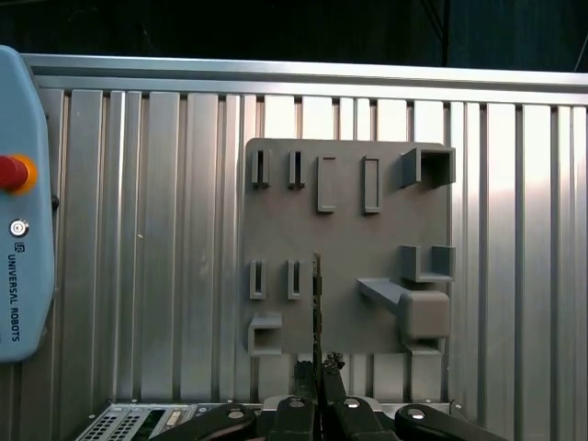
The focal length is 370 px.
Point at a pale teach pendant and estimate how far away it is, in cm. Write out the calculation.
Position in the image: (19, 203)
Opposite edges: (27, 70), (27, 356)
Size in pixels = 356 - 70 = 286 px
Real size ≈ 26.7 cm
Distance from the camera = focal length · real size / size in pixels = 370 · 26.7 / 286 = 34.5 cm
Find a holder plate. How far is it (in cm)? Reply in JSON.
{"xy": [348, 249], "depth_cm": 36.9}
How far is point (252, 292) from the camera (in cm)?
34.3
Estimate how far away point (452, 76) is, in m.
0.384
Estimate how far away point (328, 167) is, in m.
0.362
